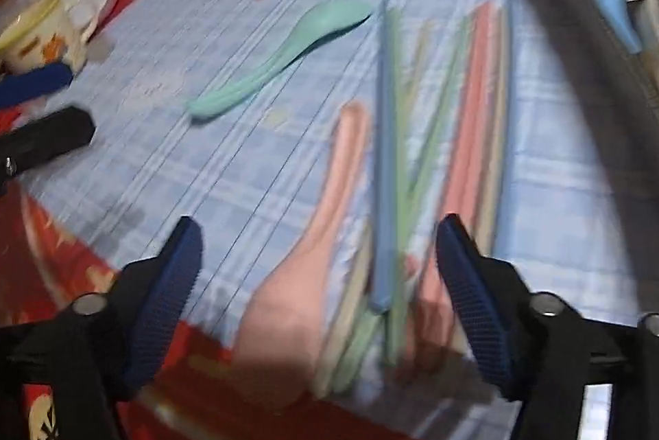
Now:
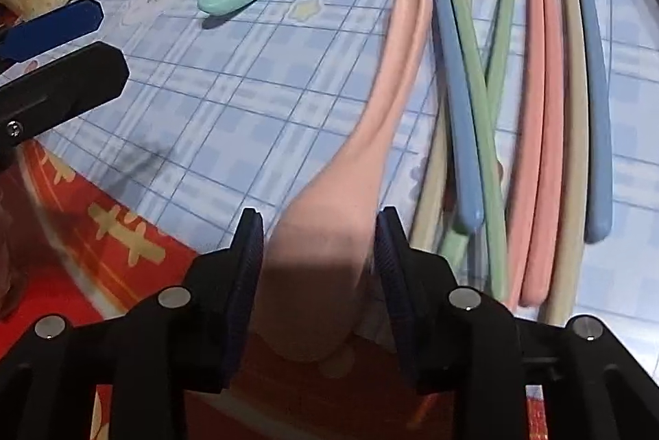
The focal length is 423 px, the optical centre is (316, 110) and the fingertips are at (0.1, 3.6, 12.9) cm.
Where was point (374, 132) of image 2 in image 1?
[322, 230]
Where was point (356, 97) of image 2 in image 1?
[308, 200]
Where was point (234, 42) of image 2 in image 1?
[216, 142]
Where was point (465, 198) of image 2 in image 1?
[378, 284]
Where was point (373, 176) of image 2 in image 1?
[320, 266]
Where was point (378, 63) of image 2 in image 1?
[327, 172]
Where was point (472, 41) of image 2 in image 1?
[402, 156]
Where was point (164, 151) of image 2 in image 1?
[153, 230]
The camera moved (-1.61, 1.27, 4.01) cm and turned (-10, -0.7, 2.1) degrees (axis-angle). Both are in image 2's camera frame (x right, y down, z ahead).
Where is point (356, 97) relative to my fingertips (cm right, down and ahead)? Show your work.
Match in image 1: (308, 200)
Lens distortion: small
With the camera's turn undone = (308, 200) rotated by (10, 0.7, -2.1) degrees = (315, 125)
Shift in x = 315 - 356 = -41 px
Pixels from centre = 315 - 316 = -1 px
Depth = (focal length * move right - pixels from centre * move ahead) / shift = (423 * (-1.61) - (-1) * 4.01) / (-41) = (-681.03 - (-4.01)) / (-41) = -677.02 / (-41) = 16.5 cm
Right of the camera = (x - centre x) * depth / focal length = (356 - 316) * 16.5 / 423 = 1.6 cm
Down from the camera = (y - centre y) * depth / focal length = (97 - 110) * 16.5 / 423 = -0.5 cm
From the fingertips = (right, down, depth) - fingertips = (1.6, -0.5, 16.5) - (0.1, 3.6, 12.9) = (1.5, -4.1, 3.6) cm
Between the fingers? no
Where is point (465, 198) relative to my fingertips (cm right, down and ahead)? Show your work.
Match in image 1: (378, 284)
Lens distortion: small
With the camera's turn undone = (378, 284) rotated by (10, 0.7, -2.1) degrees = (385, 201)
Shift in x = 385 - 465 = -80 px
Pixels from centre = 385 - 316 = 69 px
Depth = (focal length * move right - pixels from centre * move ahead) / shift = (423 * (-1.61) - 69 * 4.01) / (-80) = (-681.03 - 276.69) / (-80) = -957.72 / (-80) = 12.0 cm
Right of the camera ~ 4.5 cm
Down from the camera ~ 2.6 cm
From the fingertips = (right, down, depth) - fingertips = (4.5, 2.6, 12.0) - (0.1, 3.6, 12.9) = (4.4, -1.0, -0.9) cm
Between the fingers? maybe
